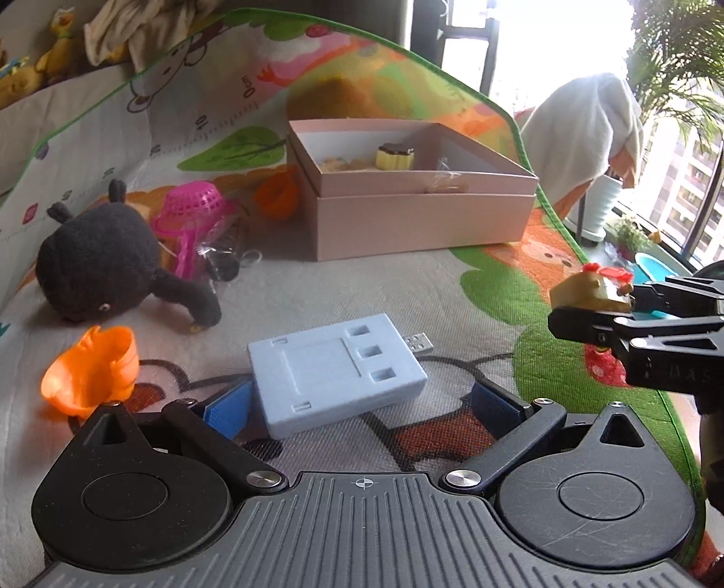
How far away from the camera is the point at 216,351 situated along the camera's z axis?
0.17 m

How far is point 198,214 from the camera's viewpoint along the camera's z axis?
25.9 centimetres

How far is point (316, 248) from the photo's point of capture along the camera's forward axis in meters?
0.24

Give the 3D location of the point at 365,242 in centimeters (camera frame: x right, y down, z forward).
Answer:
(0.2, -4.1, 24.8)

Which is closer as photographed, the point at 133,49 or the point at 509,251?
the point at 509,251

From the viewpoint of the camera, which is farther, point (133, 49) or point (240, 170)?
point (133, 49)

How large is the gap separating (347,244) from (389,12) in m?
0.76

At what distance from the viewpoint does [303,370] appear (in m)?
0.14

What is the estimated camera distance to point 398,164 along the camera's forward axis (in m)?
0.35

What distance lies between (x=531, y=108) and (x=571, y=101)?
0.18 meters

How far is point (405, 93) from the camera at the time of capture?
436 millimetres

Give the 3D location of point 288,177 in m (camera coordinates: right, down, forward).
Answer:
(-0.064, -0.104, 0.275)

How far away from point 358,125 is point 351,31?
238mm

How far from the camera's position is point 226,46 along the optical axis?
1.501ft

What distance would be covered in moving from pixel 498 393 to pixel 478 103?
0.49m

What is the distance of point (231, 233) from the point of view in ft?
0.78

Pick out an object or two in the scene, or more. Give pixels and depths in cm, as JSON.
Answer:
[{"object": "pale blue plastic block", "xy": [337, 373], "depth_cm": 13.9}, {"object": "toy", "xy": [588, 292], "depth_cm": 15.9}]

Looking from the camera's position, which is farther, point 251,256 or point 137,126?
point 137,126
